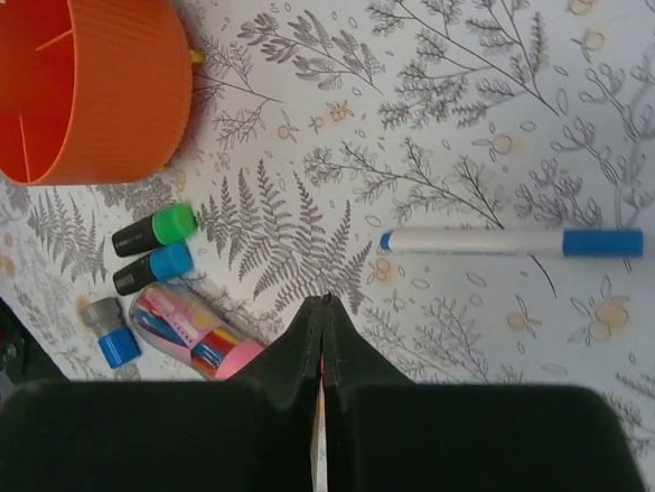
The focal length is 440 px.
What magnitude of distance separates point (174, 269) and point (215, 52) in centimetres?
16.5

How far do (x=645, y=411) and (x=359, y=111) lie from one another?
20.7 cm

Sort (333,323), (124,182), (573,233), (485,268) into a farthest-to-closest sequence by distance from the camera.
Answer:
(124,182) → (485,268) → (573,233) → (333,323)

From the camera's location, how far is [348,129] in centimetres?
25.8

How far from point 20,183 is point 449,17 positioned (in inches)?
10.89

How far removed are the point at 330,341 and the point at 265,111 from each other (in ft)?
0.73

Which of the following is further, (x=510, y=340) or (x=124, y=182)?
(x=124, y=182)

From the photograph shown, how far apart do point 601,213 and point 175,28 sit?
0.26 metres

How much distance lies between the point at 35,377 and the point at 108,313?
273 mm

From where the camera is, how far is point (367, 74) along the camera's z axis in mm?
245

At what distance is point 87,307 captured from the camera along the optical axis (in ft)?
1.33

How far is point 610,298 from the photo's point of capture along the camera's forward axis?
0.658 feet

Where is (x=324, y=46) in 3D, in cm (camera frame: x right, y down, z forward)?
(-0.2, -11.6, 25.6)

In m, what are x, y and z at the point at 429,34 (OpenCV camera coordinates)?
(0.052, -0.107, 0.223)

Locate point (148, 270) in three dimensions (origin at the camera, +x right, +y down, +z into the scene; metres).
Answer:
(-0.149, 0.021, 0.365)

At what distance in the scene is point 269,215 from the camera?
30.3 centimetres

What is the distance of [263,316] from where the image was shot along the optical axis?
1.066ft

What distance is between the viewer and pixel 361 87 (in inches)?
9.79

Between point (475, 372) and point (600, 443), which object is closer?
point (600, 443)

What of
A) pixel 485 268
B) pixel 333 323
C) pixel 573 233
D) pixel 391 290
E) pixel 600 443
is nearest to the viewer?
pixel 600 443

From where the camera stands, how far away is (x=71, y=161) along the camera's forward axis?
258 millimetres

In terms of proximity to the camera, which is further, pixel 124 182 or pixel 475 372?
pixel 124 182

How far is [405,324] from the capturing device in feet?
0.86
